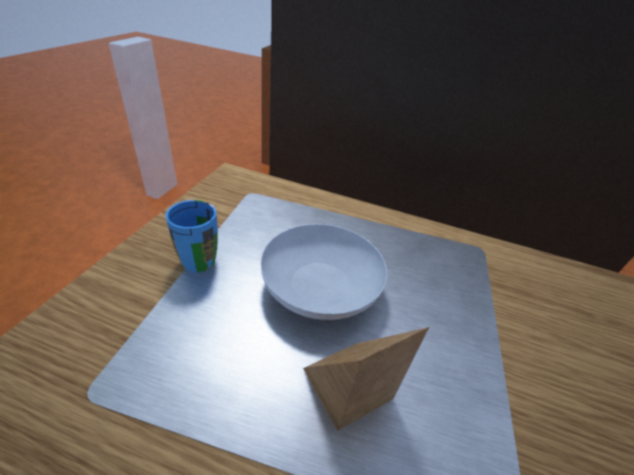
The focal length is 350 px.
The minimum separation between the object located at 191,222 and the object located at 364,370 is 21 cm.
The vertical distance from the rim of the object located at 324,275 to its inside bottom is 4 cm.
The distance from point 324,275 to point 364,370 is 25 cm.
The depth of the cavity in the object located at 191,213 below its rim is 9 cm.
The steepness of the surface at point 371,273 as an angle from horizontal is 41°.
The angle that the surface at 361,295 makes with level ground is 30°.
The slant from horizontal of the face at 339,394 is 90°.
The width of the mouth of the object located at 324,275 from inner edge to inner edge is 18 cm.
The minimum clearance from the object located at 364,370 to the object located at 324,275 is 3 cm.
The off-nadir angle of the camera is 50°.
